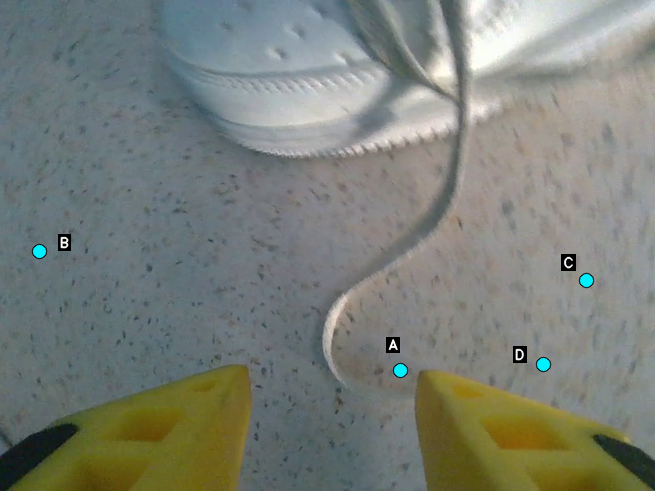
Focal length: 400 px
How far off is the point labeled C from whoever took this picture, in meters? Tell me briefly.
Looks like 0.130 meters.
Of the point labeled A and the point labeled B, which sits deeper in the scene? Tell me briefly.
That's the point labeled B.
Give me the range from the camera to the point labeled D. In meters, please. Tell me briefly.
The depth is 0.133 meters.
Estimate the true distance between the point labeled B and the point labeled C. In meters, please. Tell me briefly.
About 0.227 meters apart.
